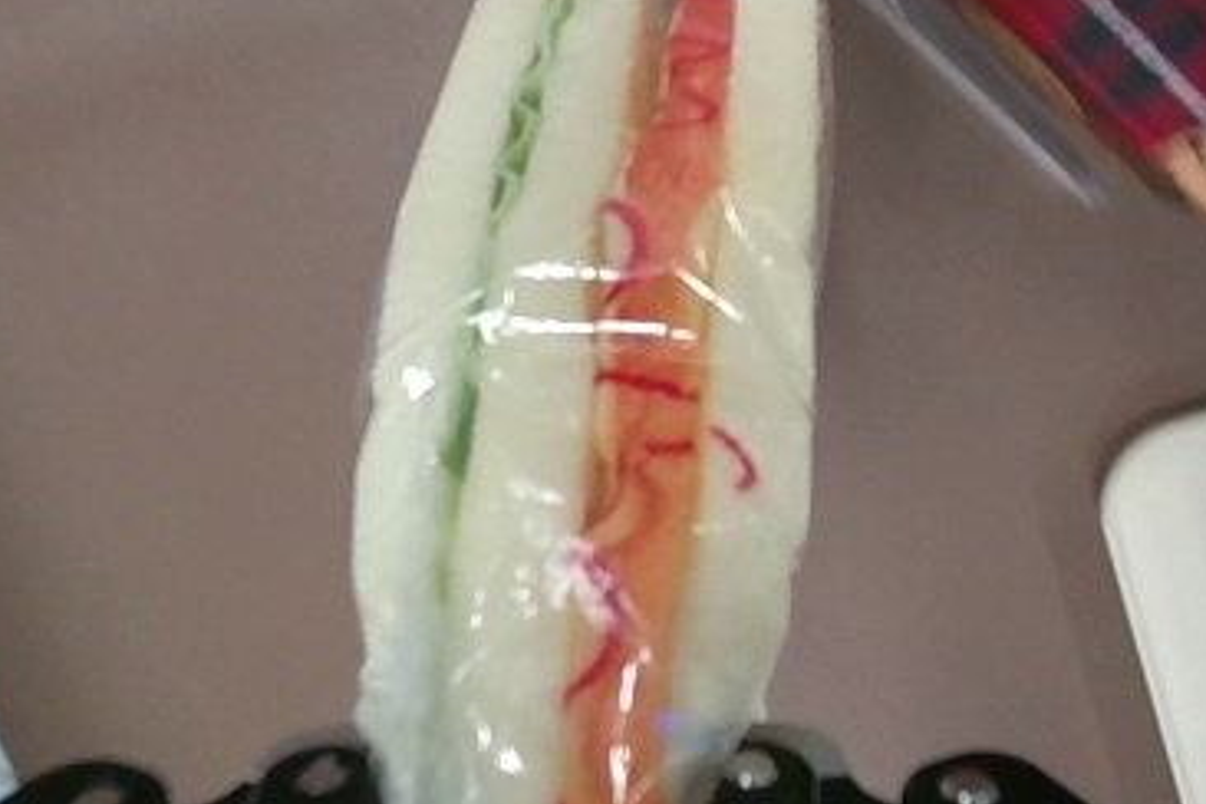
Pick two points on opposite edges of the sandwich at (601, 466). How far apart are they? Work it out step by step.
True span ≈ 4.3 cm
Edges: (361, 457), (808, 475)
Span in the image = √((808 − 361)² + (475 − 457)²) = 447 px
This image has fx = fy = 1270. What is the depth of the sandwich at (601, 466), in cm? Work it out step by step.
Distance = focal length × true span / span in the image = 1270 × 4.3 / 447 = 12.2 cm
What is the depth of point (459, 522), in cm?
11.4
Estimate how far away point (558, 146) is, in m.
0.145
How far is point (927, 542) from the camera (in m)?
0.478
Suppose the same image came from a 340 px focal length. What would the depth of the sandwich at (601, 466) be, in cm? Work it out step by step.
Distance = focal length × true span / span in the image = 340 × 4.3 / 447 = 3.3 cm
